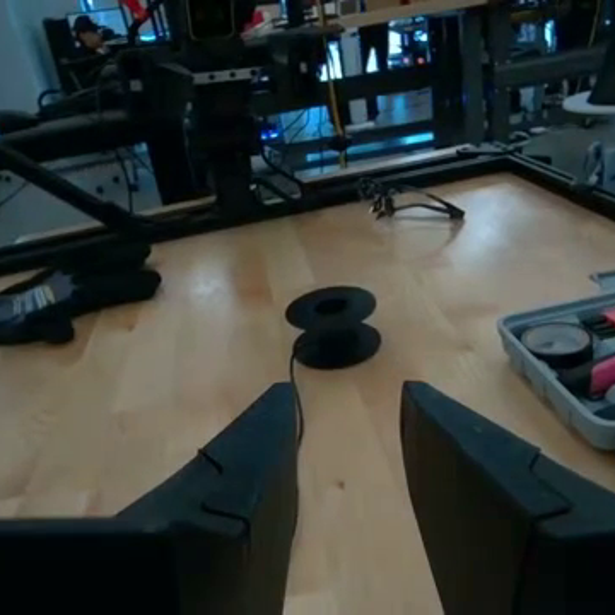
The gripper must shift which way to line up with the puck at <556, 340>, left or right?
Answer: Horizontally, the puck at <556, 340> is offset from the gripper to the right.
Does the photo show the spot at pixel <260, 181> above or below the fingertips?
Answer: The spot at pixel <260, 181> appears above the fingertips in the photo.
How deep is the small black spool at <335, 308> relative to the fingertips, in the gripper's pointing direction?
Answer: Along where the gripper points, the separation between its tips and the small black spool at <335, 308> is 29.1 centimeters.
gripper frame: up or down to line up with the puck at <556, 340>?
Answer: In the gripper's frame, pointing straight at the puck at <556, 340> requires the gripper to move down.
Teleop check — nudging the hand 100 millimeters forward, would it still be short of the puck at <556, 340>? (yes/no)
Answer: yes
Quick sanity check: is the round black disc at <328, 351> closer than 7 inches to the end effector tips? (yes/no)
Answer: no
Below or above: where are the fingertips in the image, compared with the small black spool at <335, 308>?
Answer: The fingertips appear below the small black spool at <335, 308> in the image.
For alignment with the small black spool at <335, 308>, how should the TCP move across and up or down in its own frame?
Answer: The alignment correction needed for the small black spool at <335, 308> in the gripper's frame is 1.6 centimeters right and 8.7 centimeters down.
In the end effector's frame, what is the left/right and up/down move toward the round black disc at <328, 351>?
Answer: Aligning the claw with the round black disc at <328, 351> in the gripper's frame takes 1.1 centimeters right and 11.6 centimeters down.
